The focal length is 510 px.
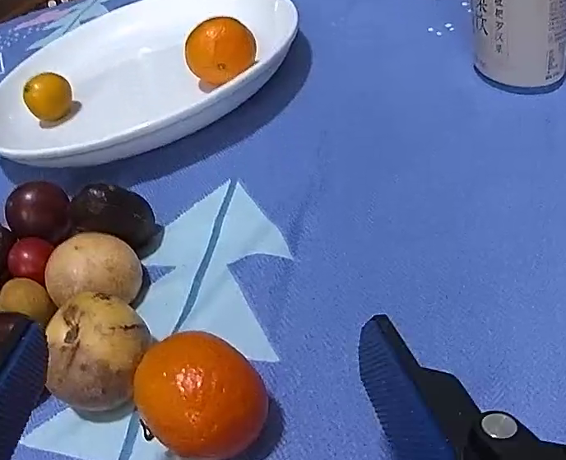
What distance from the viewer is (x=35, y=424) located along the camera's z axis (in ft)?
0.610

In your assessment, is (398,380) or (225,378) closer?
(398,380)

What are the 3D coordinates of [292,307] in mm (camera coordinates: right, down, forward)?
(4, 32, 210)

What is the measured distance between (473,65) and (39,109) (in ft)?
1.035

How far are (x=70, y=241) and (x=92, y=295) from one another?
0.047m

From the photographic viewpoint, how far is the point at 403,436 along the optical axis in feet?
0.303

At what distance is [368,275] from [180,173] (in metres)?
0.132

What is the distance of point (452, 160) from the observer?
253 mm

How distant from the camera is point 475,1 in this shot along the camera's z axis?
0.872 feet

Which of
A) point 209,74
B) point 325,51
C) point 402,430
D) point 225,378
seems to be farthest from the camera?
point 325,51

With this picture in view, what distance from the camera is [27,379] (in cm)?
9.5

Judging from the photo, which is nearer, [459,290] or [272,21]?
[459,290]

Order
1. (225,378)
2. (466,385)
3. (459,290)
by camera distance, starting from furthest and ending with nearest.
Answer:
(459,290) > (466,385) > (225,378)

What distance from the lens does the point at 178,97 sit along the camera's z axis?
13.59 inches

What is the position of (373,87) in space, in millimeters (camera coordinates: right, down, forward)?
(60, -90, 315)

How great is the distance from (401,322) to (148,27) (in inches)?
14.61

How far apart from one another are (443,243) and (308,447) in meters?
0.105

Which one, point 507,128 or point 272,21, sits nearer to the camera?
point 507,128

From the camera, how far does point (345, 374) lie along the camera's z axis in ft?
0.602

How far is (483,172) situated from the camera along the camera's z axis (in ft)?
0.799

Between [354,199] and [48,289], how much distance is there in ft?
0.500

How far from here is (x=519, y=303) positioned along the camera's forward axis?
187mm

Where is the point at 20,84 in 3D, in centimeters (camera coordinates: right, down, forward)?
(-22.6, -12.5, 38.4)
